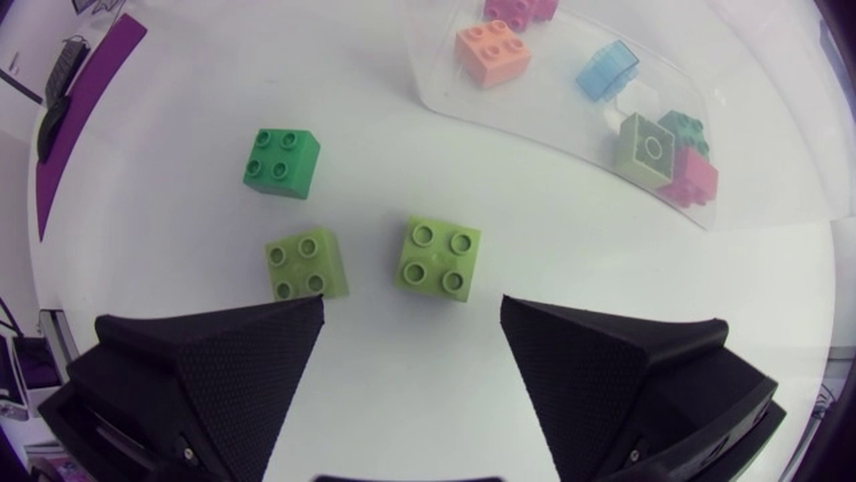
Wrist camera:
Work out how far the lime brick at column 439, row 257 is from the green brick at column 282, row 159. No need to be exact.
Straight line: 9 cm.
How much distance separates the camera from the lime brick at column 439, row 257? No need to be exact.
About 13 cm.
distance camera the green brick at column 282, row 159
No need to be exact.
Depth: 14 cm.
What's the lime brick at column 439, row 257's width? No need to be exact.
I'd say 3 cm.
